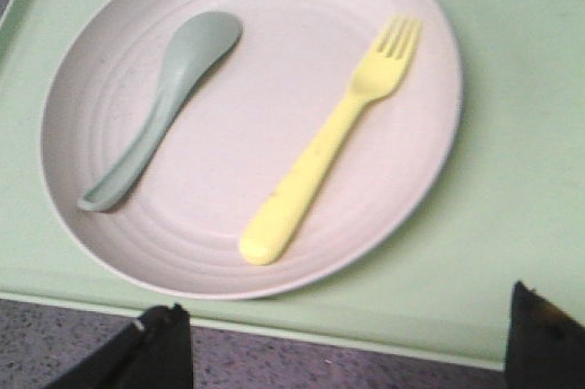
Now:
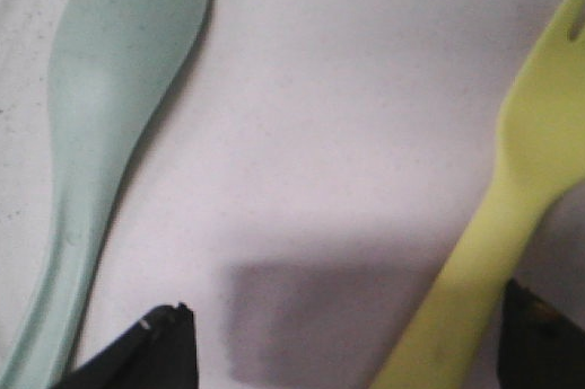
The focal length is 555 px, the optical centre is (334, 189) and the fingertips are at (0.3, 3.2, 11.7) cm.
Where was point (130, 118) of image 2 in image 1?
[198, 67]
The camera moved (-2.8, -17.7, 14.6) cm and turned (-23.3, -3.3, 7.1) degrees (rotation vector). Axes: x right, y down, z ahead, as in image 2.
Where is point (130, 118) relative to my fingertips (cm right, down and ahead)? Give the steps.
In image 1: (198, 67)
Lens distortion: small
Without the rotation = (198, 67) rotated by (23.3, 3.3, -7.1) degrees = (177, -184)
Disparity in y = -184 − 118 = -302 px
Pixels from centre = -184 − 189 = -373 px
Depth = (focal length × move down − pixels from centre × move ahead) / disparity = (555 × (-17.7) − (-373) × 14.6) / (-302) = (-9823.5 − (-5445.8)) / (-302) = -4377.7 / (-302) = 14.5 cm
Right of the camera = (x − centre x) × depth / focal length = (130 − 334) × 14.5 / 555 = -5.3 cm
Down from the camera = (y − centre y) × depth / focal length = (118 − 189) × 14.5 / 555 = -1.9 cm
From the fingertips = (right, down, depth) − fingertips = (-5.3, -1.9, 14.5) − (0.3, 3.2, 11.7) = (-5.6, -5.1, 2.8) cm
Would the fingertips close on that exact spot? no
